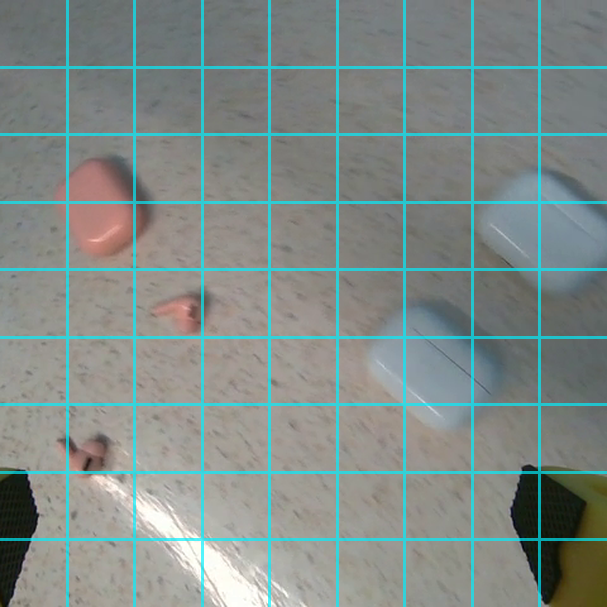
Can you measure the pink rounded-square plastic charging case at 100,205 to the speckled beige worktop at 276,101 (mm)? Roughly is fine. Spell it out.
One hundred twenty-two millimetres.

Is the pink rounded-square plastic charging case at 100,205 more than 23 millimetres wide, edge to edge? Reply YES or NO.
YES.

